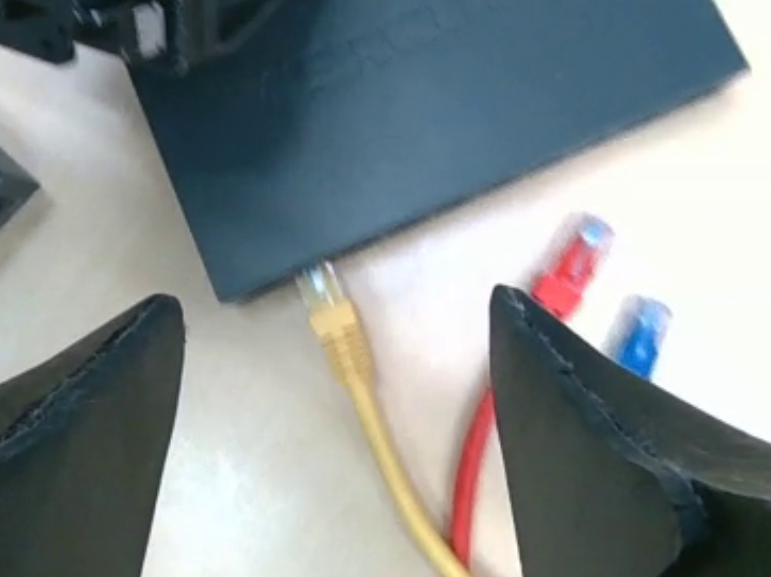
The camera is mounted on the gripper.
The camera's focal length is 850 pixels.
**Question:** Should you shift left or right to be lined up with the red plug? Return JSON.
**Answer:** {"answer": "right"}

**Question:** Tell me how much farther the gripper must advance to line up with the red plug. (Unit: inches) Return JSON.
**Answer:** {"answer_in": 2.1}

